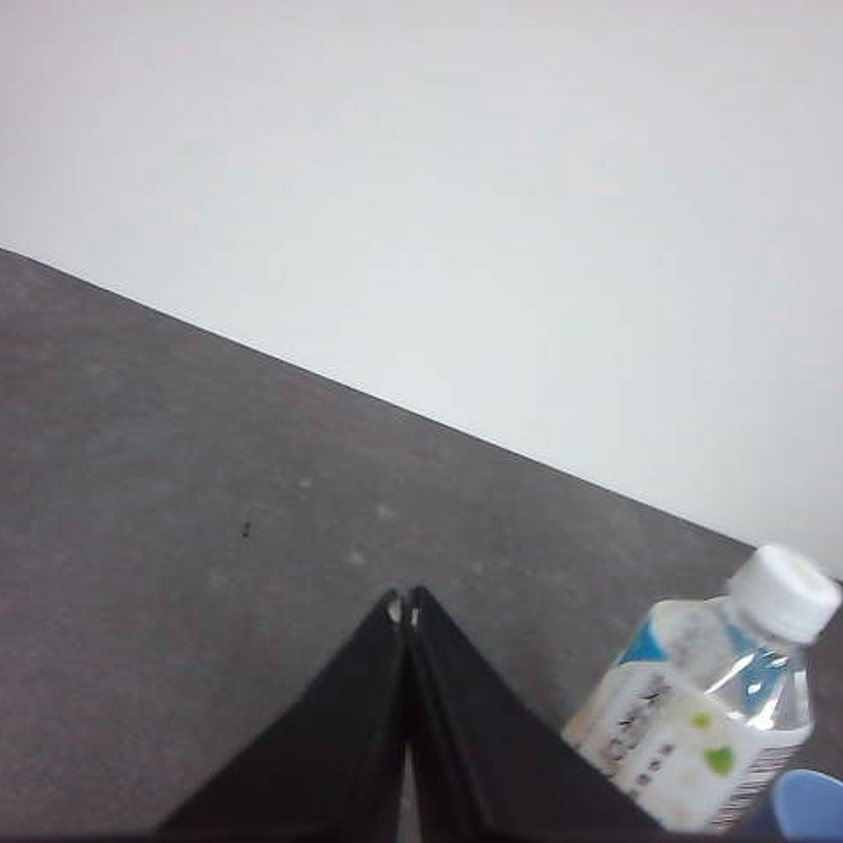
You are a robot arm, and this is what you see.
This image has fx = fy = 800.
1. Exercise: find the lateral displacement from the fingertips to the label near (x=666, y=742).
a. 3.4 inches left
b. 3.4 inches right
b
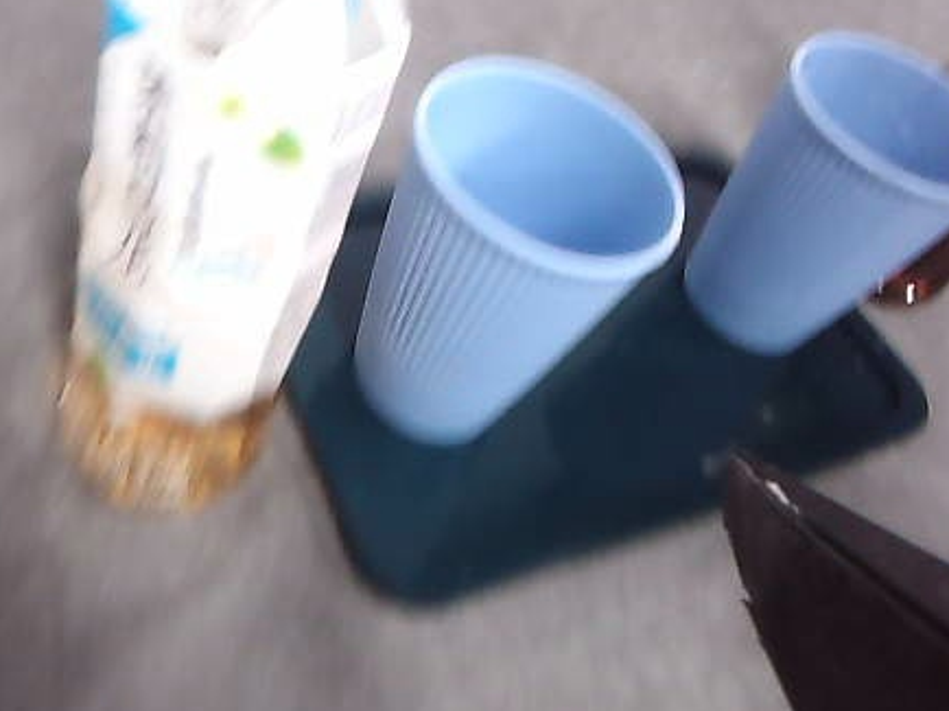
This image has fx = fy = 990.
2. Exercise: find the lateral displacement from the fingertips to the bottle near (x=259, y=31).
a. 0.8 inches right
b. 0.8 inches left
b
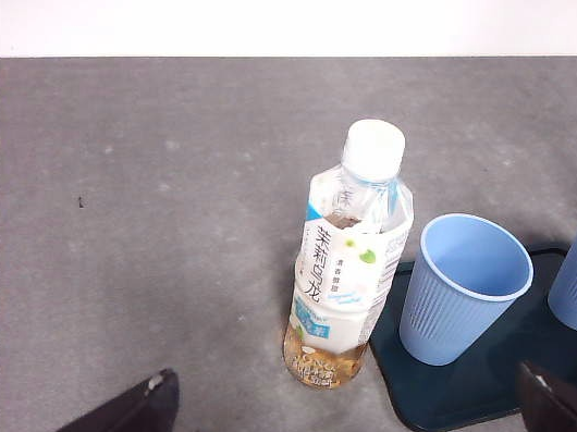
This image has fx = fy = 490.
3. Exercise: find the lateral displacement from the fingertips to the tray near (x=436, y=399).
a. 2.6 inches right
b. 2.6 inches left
a
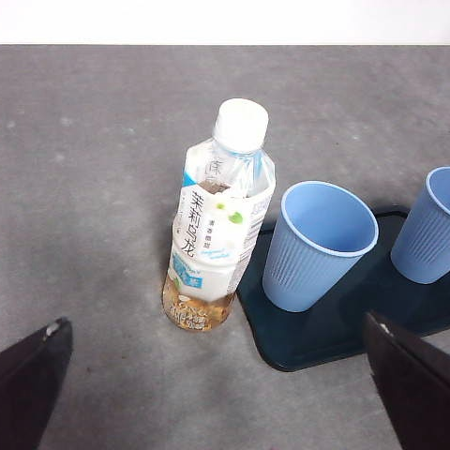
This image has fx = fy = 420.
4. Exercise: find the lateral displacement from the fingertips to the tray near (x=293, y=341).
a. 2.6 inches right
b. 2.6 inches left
a
